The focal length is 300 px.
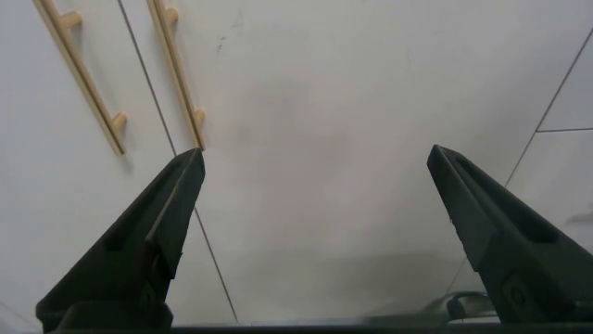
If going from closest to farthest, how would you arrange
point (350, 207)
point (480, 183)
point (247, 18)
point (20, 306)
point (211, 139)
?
1. point (480, 183)
2. point (247, 18)
3. point (211, 139)
4. point (350, 207)
5. point (20, 306)

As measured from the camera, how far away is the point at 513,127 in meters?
0.312

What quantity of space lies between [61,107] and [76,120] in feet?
0.051

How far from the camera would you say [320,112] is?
0.942 feet

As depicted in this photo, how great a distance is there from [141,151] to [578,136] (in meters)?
0.475

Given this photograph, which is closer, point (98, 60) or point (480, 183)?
point (480, 183)

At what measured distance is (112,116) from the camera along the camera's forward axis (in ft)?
0.908

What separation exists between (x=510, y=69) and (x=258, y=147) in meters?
0.248

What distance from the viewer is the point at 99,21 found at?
22.4 cm

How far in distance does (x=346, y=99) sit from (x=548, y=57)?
184 millimetres

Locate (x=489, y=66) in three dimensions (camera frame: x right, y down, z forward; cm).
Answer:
(17.2, -9.3, 26.7)

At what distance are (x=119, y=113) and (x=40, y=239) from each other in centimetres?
25.2

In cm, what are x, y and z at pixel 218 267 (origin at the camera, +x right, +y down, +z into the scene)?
(-12.3, 15.0, 45.5)

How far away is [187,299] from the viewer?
51.4cm

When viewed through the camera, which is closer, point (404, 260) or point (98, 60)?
point (98, 60)

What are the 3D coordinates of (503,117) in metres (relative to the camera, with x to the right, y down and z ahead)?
(0.210, -0.053, 0.303)

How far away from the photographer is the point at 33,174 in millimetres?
314

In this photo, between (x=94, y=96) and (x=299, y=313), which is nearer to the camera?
(x=94, y=96)

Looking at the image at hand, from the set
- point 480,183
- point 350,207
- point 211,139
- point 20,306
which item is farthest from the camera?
point 20,306

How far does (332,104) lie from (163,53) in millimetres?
151

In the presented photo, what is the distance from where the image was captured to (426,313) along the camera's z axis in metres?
0.615

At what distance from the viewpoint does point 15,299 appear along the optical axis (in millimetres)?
474

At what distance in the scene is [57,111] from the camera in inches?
10.59
